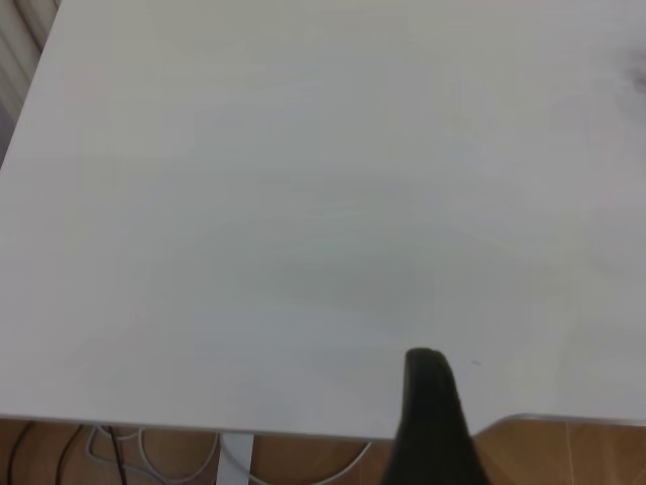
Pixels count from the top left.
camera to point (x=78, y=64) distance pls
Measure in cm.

around 61.3 cm

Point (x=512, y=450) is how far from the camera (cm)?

around 113.1 cm

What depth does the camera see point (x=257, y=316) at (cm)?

around 49.3 cm

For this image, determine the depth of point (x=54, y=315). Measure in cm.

around 49.4 cm

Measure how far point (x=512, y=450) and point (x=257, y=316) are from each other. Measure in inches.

around 31.8 in

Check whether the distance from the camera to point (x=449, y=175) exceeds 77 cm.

no

